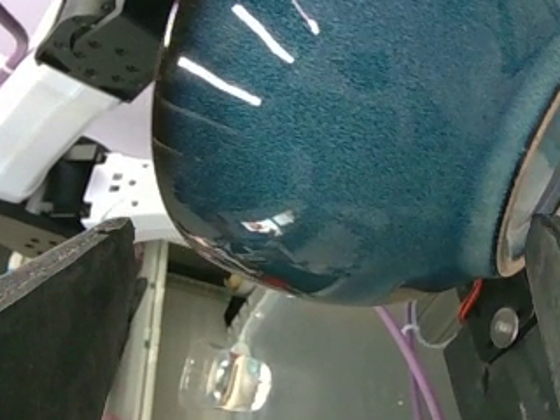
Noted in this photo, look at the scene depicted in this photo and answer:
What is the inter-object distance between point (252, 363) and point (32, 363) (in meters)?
0.850

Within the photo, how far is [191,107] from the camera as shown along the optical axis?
0.131 meters

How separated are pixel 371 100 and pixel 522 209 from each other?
42 millimetres

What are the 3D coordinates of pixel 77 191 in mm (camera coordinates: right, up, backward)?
(-153, 15, -546)

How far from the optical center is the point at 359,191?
0.128 m

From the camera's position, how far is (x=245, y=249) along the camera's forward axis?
146 millimetres

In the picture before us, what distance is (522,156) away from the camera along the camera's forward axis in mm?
125

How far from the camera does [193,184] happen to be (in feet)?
0.459

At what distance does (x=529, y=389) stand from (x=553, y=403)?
27mm

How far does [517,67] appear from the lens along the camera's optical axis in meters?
0.122

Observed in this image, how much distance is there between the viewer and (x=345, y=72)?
0.121 metres

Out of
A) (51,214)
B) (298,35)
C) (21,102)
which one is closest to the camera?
(298,35)

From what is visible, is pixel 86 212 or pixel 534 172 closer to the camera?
pixel 534 172

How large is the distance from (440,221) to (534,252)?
31 millimetres

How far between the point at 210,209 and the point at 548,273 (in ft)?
0.229

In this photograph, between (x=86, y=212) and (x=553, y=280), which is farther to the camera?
(x=86, y=212)

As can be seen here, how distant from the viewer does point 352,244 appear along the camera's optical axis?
0.447 feet

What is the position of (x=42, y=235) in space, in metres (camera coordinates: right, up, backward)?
(-0.173, -0.017, -0.533)

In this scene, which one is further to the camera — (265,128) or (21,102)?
(21,102)

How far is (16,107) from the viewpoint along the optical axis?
43.5 cm

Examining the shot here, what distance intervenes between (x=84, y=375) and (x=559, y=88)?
3.99 inches

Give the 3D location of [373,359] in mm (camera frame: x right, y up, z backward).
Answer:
(94, -147, -689)

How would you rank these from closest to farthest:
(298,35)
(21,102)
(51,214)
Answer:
1. (298,35)
2. (21,102)
3. (51,214)
